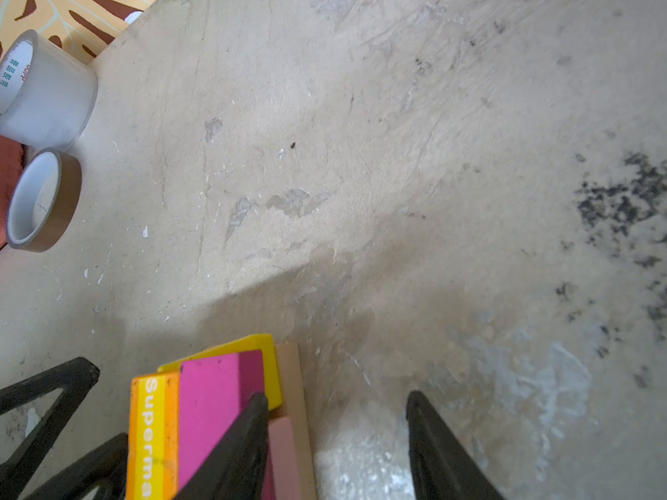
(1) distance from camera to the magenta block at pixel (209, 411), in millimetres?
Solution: about 98 mm
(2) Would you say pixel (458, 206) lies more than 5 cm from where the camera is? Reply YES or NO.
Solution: YES
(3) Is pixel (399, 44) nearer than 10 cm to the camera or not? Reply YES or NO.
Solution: NO
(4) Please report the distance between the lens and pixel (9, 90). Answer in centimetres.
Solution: about 28 cm
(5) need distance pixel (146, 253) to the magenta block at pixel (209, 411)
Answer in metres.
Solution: about 0.15 m
